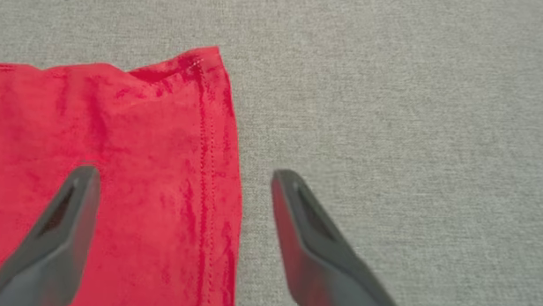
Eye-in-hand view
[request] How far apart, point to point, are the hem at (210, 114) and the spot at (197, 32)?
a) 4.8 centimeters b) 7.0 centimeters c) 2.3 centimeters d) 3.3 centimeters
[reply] b
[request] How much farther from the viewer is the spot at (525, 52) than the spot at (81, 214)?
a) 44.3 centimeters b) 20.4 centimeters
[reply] b
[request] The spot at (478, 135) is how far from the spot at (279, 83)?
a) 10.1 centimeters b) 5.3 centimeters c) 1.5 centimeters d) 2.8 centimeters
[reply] a
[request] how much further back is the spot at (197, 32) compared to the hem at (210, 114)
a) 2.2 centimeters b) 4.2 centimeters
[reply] b
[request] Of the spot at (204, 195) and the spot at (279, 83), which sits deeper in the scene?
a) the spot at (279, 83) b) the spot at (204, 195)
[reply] a
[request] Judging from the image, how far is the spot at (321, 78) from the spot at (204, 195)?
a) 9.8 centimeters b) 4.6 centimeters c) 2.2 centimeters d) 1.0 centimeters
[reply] a
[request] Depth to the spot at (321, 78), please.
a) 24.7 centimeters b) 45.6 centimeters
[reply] a
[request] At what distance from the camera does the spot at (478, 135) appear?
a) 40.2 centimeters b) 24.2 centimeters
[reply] b
